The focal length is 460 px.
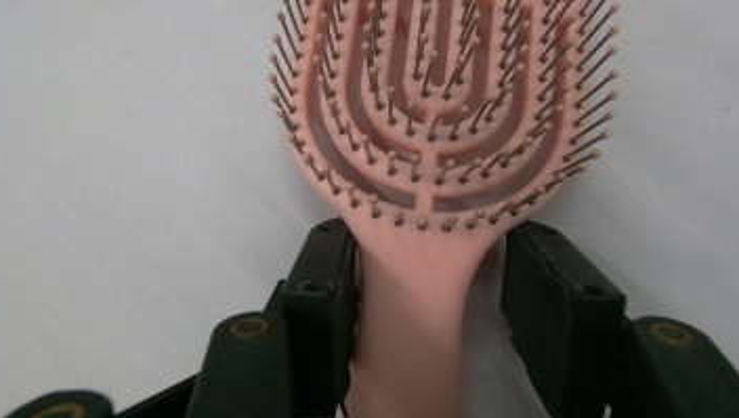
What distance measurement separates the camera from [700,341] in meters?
0.060

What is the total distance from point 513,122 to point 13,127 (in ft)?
0.409

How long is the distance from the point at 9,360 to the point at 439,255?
10.7 cm

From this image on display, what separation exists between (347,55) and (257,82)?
2.7 cm

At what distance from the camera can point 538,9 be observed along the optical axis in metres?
0.106

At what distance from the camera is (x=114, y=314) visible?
111 millimetres

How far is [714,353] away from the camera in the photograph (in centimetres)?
5.7

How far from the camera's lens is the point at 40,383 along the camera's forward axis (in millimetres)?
110

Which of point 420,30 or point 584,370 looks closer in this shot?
point 584,370

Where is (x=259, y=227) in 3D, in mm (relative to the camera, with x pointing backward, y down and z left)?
(-111, 5, 26)

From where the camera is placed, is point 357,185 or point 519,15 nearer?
point 357,185

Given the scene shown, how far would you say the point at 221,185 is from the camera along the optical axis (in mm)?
114

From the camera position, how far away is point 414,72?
101 millimetres

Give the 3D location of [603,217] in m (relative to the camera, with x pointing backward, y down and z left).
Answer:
(-0.107, 0.002, -0.056)

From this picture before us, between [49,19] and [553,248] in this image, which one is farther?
[49,19]

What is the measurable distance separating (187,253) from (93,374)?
0.036m

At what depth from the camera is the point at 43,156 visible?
0.387ft

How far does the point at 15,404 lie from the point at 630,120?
16.3 cm

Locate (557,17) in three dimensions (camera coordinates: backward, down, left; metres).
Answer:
(-0.105, -0.045, -0.044)

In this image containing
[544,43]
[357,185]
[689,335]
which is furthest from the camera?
[544,43]

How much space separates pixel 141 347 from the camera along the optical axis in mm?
109

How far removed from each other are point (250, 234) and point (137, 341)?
37 millimetres

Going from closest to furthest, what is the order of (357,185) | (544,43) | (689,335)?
(689,335) → (357,185) → (544,43)
